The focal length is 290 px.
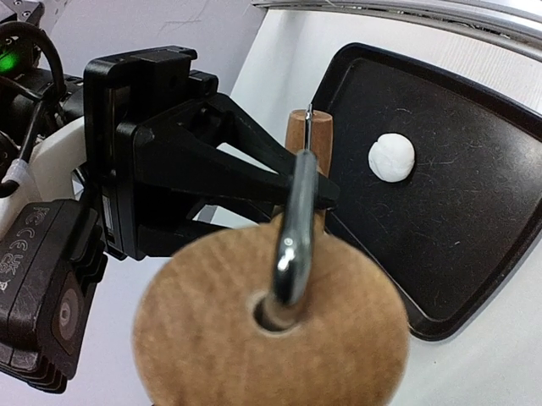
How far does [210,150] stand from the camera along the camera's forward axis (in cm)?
10.3

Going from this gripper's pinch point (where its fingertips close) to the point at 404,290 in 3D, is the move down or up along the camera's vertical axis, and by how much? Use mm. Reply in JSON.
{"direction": "down", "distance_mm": 50}

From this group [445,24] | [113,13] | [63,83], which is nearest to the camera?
[63,83]

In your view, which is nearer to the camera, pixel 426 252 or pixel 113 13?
pixel 426 252

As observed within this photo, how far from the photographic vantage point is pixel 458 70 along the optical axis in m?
0.247

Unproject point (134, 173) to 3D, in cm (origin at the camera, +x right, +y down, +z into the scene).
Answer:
(-4.8, -0.9, 10.1)

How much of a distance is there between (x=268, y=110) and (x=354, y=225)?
31.2 cm

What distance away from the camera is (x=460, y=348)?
0.214 meters

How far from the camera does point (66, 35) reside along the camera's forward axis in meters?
0.485

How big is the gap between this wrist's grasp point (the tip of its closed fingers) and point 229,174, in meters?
0.063

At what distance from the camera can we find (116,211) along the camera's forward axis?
0.114 meters

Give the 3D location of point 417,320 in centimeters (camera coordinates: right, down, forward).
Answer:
(16.3, 13.1, 25.7)

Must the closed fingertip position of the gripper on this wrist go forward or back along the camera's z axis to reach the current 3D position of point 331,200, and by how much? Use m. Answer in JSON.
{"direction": "forward", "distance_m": 0.021}

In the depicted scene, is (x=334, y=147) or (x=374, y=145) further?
(x=334, y=147)

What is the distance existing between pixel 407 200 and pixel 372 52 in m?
0.200

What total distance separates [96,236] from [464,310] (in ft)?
0.951

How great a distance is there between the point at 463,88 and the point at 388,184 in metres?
0.143

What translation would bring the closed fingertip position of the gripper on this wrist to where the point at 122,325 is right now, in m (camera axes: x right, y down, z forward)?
(-0.318, 0.236, 0.463)

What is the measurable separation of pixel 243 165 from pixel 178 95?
4.6 cm

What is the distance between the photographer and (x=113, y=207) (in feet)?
0.373

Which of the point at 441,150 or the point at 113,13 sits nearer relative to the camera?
the point at 441,150

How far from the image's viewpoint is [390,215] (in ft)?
1.025

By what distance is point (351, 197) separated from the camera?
0.365 metres

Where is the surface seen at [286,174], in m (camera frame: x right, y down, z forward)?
(0.009, -0.009, 0.114)

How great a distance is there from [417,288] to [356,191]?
5.76 inches

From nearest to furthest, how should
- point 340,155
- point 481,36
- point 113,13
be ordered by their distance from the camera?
point 481,36 < point 340,155 < point 113,13

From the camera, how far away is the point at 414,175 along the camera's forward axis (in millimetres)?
291
